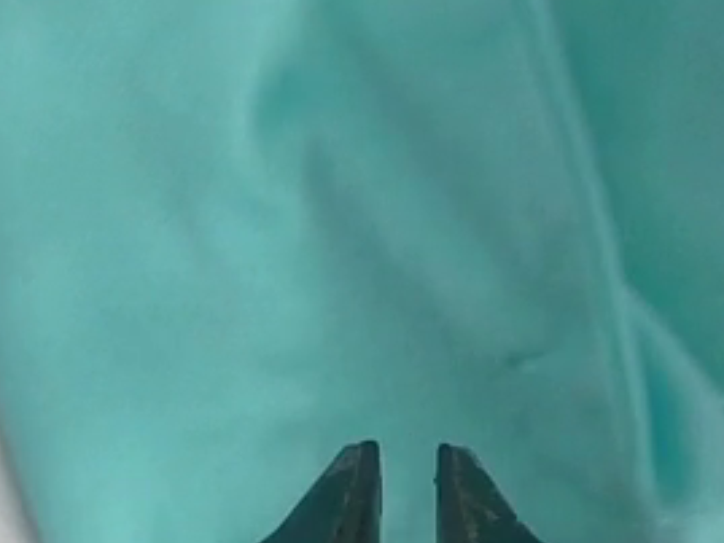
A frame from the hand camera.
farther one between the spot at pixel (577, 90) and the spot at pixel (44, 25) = the spot at pixel (577, 90)
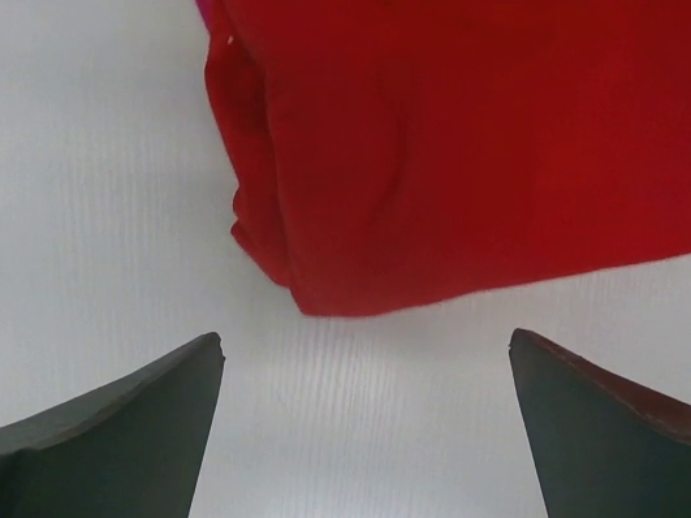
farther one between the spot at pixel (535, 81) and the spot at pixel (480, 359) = the spot at pixel (480, 359)
